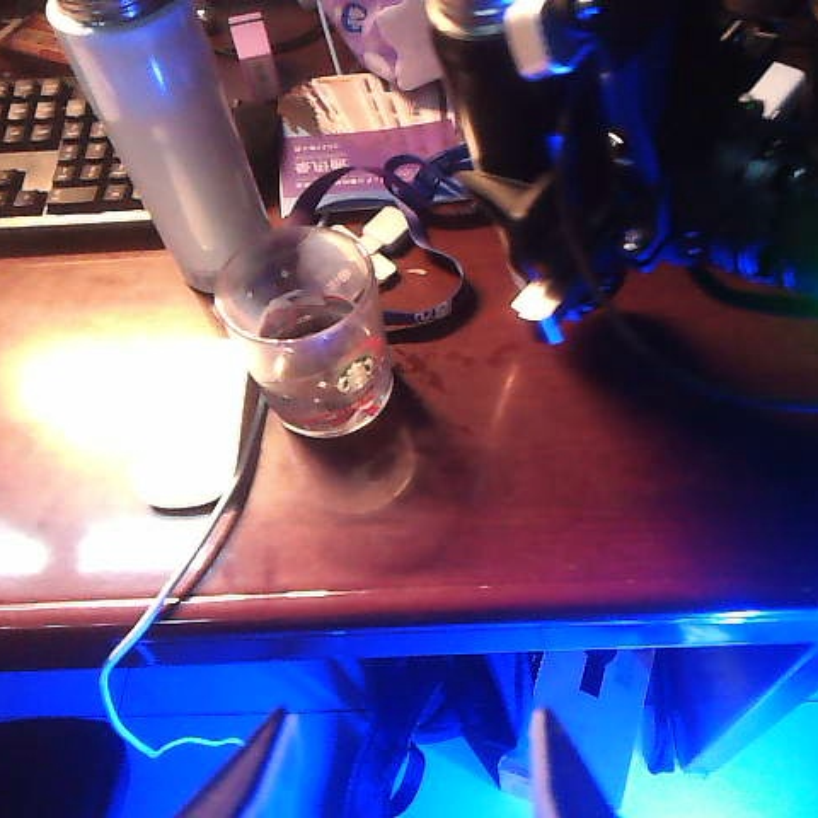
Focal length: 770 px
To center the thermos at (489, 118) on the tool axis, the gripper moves 7 millimetres right and 32 millimetres up.
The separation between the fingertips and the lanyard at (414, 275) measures 436 millimetres.
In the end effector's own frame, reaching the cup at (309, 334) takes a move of 85 millimetres left, 78 millimetres down and 300 millimetres forward.
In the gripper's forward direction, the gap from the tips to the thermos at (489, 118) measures 260 millimetres.
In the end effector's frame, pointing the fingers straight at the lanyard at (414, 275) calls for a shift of 43 millimetres left and 89 millimetres down.
